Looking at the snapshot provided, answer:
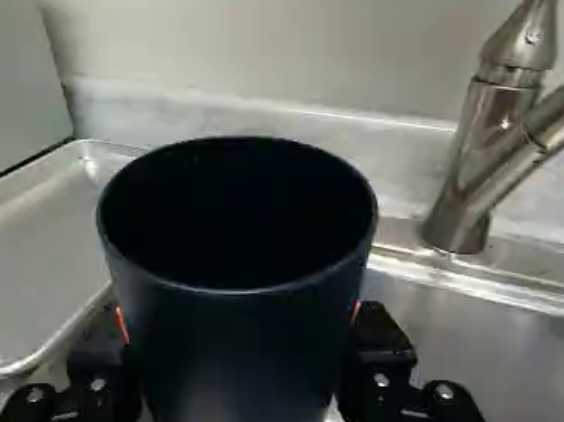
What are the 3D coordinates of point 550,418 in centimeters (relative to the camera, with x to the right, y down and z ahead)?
(23.9, 18.6, 35.3)

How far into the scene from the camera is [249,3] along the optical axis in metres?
0.410

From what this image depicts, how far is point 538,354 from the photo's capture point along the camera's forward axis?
33.7cm

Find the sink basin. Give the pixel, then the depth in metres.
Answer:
(502, 370), 0.350 metres

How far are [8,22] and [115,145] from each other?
17.6 centimetres

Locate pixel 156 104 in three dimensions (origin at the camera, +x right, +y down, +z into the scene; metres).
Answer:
(-0.165, -0.138, 0.473)

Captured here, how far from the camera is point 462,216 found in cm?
33.3

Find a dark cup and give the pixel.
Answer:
[238, 377]

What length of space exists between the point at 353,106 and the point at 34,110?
0.381 meters

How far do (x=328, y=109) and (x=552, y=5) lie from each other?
0.683 ft

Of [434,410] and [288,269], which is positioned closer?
[434,410]

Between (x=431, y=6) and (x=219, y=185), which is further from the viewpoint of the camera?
(x=431, y=6)

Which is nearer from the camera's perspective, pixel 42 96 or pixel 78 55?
pixel 42 96

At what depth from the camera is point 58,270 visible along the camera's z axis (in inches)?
12.52

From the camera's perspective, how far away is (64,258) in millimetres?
333

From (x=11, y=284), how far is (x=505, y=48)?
0.431m

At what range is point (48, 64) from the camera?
433 mm

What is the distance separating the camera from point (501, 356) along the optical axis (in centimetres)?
34.5

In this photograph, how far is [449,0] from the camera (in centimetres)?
36.8
